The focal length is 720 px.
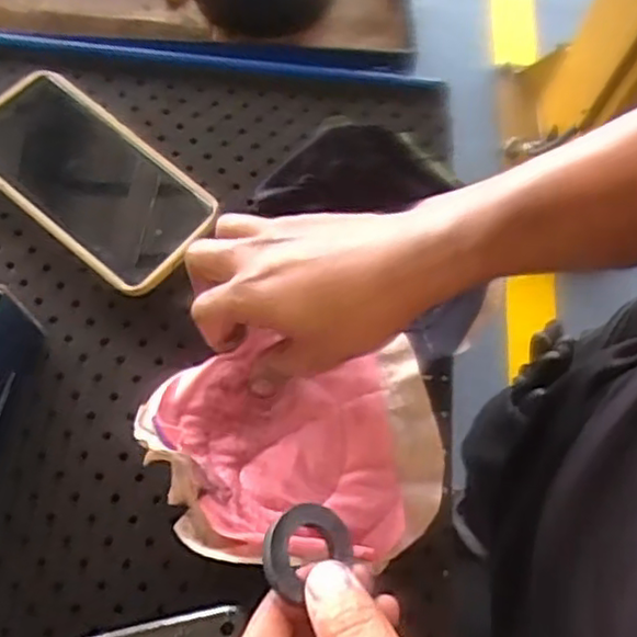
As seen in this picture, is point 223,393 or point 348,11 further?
point 348,11

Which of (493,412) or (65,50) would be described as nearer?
(65,50)

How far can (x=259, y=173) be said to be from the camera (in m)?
0.49

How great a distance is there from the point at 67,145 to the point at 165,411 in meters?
0.19

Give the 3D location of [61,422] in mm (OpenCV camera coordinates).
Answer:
(-147, 58, 438)

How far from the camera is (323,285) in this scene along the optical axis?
14.08 inches

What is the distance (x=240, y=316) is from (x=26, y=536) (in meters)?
0.17

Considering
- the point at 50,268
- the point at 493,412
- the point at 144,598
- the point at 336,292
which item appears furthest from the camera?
the point at 493,412

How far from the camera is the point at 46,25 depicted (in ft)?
2.16

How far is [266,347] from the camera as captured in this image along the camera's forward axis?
1.373 feet

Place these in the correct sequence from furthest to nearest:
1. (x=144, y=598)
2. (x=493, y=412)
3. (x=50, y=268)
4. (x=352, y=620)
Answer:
(x=493, y=412) → (x=50, y=268) → (x=144, y=598) → (x=352, y=620)

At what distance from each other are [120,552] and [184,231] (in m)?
0.19

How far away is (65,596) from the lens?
0.41 meters

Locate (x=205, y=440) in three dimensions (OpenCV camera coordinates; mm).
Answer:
(-62, 67, 419)

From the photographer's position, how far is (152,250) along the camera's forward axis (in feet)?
1.51

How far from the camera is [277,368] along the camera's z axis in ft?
1.33

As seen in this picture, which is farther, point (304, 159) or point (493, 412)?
point (493, 412)

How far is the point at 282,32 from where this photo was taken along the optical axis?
0.72m

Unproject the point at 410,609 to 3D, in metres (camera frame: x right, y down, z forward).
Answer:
(0.052, 0.160, 0.415)

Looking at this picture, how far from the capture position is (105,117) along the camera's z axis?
484 mm

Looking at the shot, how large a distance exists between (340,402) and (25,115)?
0.925 feet

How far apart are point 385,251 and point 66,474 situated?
0.22 m

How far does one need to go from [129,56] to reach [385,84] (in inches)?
7.34
